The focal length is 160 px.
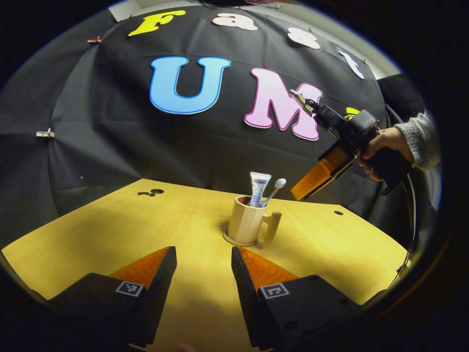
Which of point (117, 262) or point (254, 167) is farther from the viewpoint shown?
point (254, 167)

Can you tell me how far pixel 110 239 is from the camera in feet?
0.744

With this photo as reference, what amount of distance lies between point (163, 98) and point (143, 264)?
2.026 ft

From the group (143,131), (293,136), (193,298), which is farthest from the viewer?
(293,136)

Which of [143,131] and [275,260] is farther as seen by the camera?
[143,131]

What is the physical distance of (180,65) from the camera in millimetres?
453

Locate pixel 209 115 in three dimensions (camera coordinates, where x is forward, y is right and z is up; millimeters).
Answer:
(562, -90, 267)

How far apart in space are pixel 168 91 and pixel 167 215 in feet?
1.686

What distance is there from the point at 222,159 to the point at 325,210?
1.928ft

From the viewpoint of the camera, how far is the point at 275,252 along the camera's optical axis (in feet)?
1.053

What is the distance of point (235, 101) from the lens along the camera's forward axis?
0.552 metres

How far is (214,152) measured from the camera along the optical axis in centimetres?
63.6

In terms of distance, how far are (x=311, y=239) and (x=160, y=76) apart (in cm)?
84.8

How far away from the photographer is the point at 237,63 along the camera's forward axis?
0.492 m

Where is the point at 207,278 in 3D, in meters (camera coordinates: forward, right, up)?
(0.210, -0.037, -0.197)

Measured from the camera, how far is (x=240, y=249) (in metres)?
0.138

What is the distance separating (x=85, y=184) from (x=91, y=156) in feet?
0.524

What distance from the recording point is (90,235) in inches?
8.14

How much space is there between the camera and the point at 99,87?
39.6 cm

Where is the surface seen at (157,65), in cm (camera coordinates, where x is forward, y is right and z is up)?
(43.2, -28.5, 53.0)

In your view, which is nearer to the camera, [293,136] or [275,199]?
[293,136]

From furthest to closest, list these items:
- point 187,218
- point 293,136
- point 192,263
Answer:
point 293,136
point 187,218
point 192,263

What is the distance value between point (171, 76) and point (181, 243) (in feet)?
2.145
